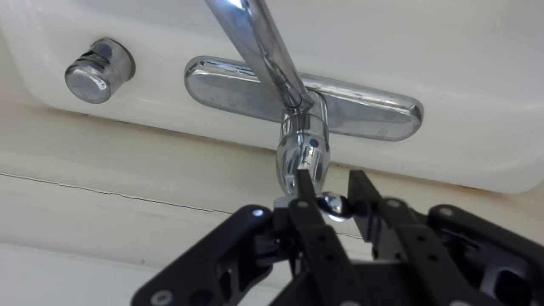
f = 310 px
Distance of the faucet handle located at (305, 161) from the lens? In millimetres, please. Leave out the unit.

247

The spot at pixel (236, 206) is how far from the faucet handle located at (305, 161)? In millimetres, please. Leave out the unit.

155

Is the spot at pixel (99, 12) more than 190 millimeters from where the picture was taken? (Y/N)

Y

